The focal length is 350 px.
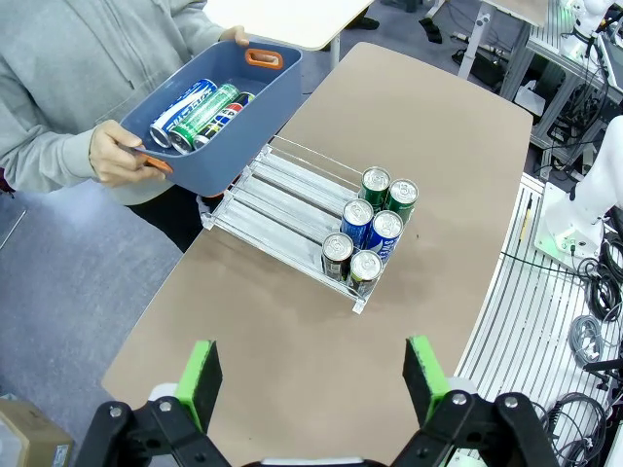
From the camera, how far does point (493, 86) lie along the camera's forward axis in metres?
2.136

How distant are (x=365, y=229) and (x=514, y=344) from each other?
0.516 m

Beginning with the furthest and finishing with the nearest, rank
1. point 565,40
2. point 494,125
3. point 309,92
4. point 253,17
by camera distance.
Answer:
point 309,92 → point 565,40 → point 253,17 → point 494,125

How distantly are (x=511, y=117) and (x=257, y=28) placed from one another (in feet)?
2.882

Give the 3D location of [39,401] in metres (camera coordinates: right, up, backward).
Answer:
(-1.480, -0.898, -1.319)

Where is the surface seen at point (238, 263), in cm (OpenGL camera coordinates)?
(-15.3, -5.6, -70.5)

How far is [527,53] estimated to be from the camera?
1.344m

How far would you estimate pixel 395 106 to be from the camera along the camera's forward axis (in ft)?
2.870

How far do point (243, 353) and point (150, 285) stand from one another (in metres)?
1.196

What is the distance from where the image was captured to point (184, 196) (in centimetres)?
95.0

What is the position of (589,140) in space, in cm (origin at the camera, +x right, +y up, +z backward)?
(153.9, 52.9, -146.1)

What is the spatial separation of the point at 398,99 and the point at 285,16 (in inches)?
22.60

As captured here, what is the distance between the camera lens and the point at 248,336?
2.106 ft

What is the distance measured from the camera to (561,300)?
77.5 centimetres

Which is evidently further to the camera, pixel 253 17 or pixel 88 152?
pixel 253 17

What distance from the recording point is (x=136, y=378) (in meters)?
0.604

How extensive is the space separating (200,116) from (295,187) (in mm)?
296

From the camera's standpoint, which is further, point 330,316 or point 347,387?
point 330,316

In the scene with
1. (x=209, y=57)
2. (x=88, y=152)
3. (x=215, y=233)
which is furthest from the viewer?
(x=215, y=233)

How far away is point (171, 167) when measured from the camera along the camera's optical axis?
48.3cm

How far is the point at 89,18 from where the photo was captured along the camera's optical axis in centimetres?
41.7

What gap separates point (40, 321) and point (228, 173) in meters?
1.818

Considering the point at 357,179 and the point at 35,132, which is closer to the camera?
the point at 35,132
